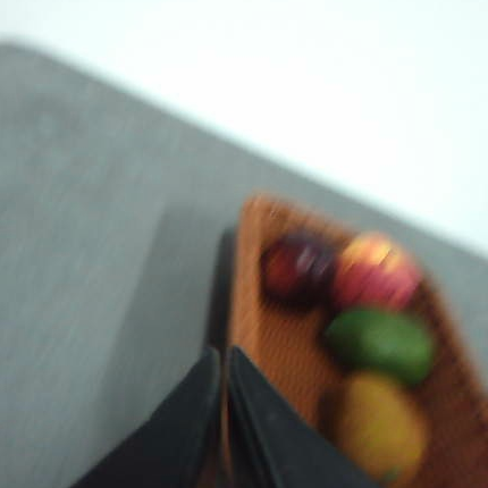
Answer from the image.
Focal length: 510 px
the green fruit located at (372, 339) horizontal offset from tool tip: Right: 105 mm.
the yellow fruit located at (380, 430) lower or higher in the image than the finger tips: Lower.
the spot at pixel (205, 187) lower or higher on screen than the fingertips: Higher.
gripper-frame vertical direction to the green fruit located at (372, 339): Down.
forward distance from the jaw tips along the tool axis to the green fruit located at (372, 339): 217 mm.
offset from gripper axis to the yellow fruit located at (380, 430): Right: 89 mm, down: 136 mm.
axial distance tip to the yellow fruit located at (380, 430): 135 mm.
